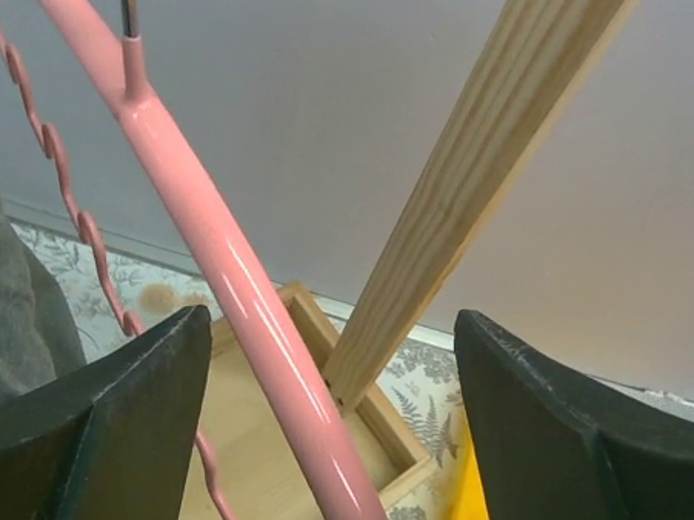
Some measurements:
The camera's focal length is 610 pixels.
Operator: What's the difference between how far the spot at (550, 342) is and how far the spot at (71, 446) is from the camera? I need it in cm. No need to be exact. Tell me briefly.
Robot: 63cm farther.
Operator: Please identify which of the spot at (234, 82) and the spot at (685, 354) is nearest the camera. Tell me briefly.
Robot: The spot at (234, 82) is nearer.
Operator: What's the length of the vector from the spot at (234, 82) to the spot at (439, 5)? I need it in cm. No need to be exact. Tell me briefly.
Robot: About 18cm.
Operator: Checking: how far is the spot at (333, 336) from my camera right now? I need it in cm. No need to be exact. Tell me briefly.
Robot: It's about 62cm away.
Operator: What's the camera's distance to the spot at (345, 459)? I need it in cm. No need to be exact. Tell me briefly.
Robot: Estimated at 12cm.
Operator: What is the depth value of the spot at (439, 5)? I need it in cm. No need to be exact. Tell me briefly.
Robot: Estimated at 42cm.
